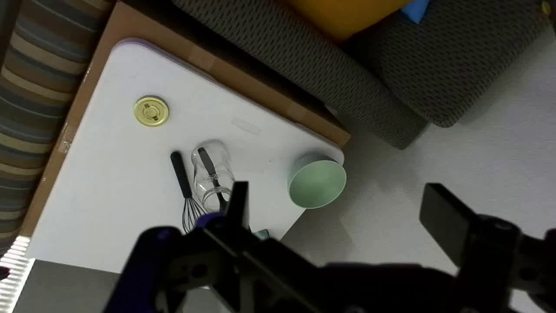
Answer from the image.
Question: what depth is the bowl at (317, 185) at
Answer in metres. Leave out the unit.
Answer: 0.857

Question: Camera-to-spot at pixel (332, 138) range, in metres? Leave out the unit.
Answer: 0.846

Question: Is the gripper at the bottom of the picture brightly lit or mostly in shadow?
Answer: Mostly in shadow

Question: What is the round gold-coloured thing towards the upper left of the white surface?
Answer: It looks like a metal jar lid.

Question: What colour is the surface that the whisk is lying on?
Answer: White

